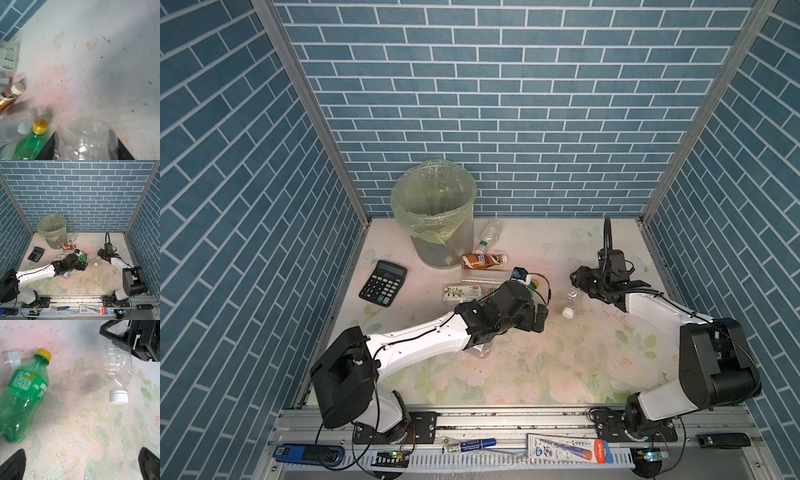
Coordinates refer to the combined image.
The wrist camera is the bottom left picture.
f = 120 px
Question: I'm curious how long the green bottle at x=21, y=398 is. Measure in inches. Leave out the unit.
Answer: 6.0

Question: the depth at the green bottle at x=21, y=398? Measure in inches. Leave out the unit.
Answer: 6.9

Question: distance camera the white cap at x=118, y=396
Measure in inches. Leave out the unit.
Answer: 7.8

